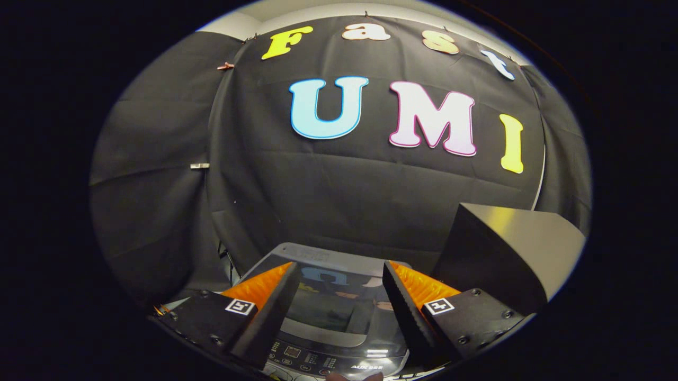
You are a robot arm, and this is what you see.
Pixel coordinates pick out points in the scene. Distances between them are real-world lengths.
Q: From the spot at (390, 190), how far is the spot at (332, 145)? Use a full sentence.
A: The direct distance between the spot at (390, 190) and the spot at (332, 145) works out to 28.5 cm.
Q: I'd like the distance from the camera to the spot at (422, 162). Use a full sentence.
A: The range from the camera to the spot at (422, 162) is 56.7 cm.
Q: Can you tell how far the spot at (250, 102) is from the camera? Use a full sentence.
A: Along the camera's viewing axis, the spot at (250, 102) is 62.9 cm out.
